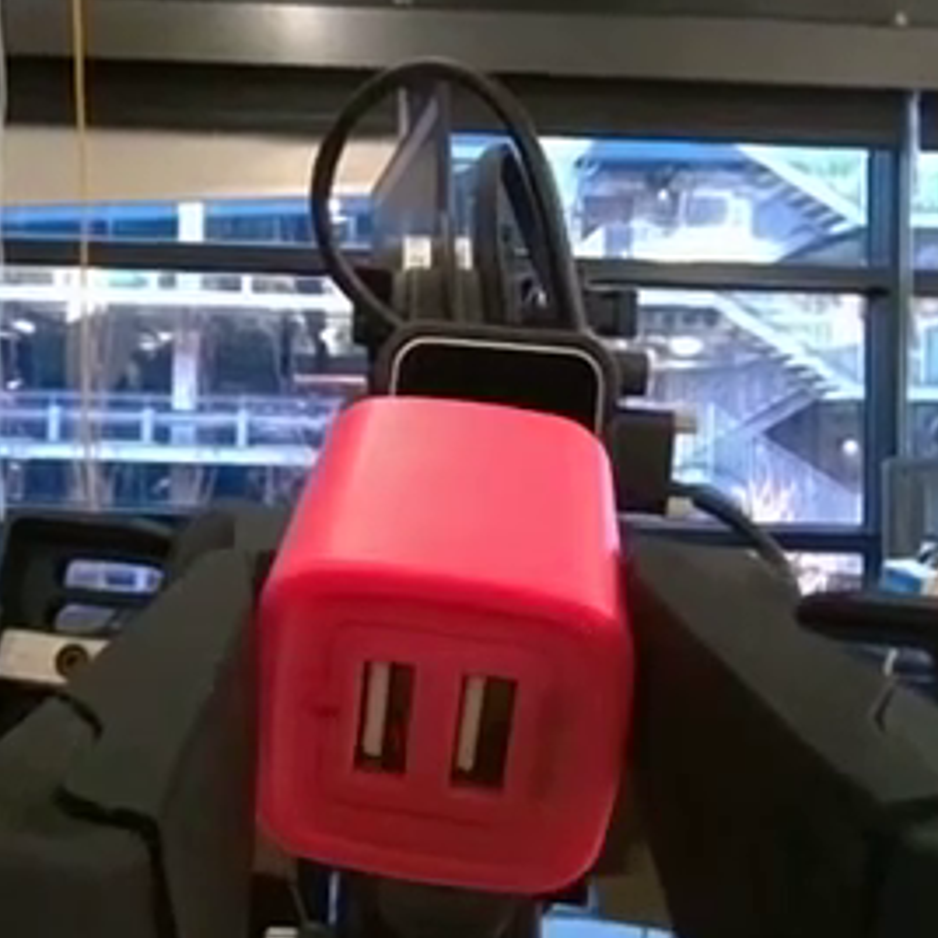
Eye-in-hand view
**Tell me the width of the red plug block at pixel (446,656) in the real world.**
About 29 mm.

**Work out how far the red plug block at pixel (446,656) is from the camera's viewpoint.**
Estimated at 86 mm.

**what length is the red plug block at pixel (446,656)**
About 44 mm.

